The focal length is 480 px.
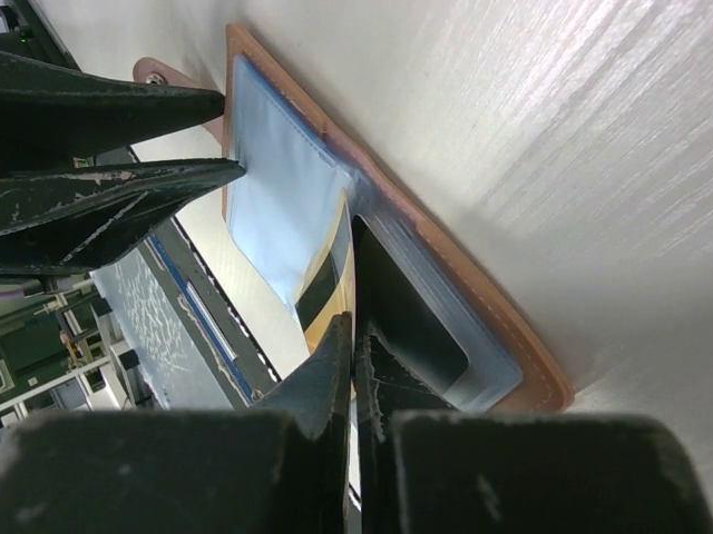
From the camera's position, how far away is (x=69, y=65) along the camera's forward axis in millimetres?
385

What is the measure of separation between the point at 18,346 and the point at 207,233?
5.695 metres

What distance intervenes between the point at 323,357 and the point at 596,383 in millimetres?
62

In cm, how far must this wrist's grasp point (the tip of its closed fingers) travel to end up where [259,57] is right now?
9.2

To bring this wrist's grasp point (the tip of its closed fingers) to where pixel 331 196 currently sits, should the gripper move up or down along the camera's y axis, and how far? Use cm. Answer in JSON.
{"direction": "up", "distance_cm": 3.9}

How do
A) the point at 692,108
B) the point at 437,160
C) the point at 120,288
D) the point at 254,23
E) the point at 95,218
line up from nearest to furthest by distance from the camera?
the point at 692,108 < the point at 437,160 < the point at 254,23 < the point at 95,218 < the point at 120,288

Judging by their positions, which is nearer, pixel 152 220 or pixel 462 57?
pixel 462 57

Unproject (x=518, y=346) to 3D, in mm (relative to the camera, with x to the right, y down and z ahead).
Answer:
(39, 19, 115)

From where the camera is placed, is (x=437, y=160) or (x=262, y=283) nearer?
(x=437, y=160)

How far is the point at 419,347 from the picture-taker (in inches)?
5.49

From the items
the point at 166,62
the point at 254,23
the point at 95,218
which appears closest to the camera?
the point at 254,23

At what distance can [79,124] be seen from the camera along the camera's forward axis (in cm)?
18.0

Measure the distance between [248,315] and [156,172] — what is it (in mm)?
125

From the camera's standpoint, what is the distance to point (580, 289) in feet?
0.337

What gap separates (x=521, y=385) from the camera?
11.8 cm

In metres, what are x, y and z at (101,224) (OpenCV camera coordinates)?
(-0.098, -0.016, 0.185)

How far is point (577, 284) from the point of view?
103 mm

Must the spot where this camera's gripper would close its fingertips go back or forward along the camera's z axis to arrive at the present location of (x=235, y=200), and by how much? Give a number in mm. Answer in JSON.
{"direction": "forward", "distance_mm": 63}

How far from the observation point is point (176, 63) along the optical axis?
8.79 inches

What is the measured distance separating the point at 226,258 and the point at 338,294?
132mm

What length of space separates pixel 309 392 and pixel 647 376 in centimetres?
7.0

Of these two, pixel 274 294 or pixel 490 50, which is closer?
pixel 490 50

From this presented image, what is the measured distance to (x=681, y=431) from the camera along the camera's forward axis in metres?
0.097

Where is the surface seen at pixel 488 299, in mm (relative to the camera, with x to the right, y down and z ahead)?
(32, 8, 117)

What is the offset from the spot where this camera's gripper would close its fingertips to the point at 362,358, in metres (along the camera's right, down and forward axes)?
(0.002, 0.003, -0.045)

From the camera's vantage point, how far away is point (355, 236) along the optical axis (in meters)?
0.145

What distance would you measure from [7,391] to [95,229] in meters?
5.658
